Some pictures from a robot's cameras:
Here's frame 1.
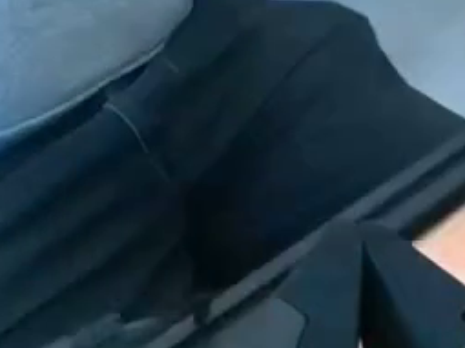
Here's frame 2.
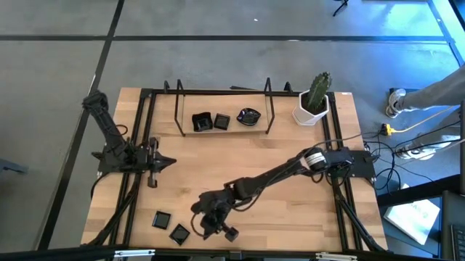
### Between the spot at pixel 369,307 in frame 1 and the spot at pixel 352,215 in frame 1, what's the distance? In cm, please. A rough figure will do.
13 cm

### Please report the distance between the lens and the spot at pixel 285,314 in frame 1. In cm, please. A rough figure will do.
7 cm

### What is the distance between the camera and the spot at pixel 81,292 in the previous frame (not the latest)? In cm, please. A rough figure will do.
37 cm

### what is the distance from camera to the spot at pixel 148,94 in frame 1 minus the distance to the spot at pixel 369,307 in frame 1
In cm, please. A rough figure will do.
34 cm

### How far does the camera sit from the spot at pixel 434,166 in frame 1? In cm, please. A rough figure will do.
22 cm

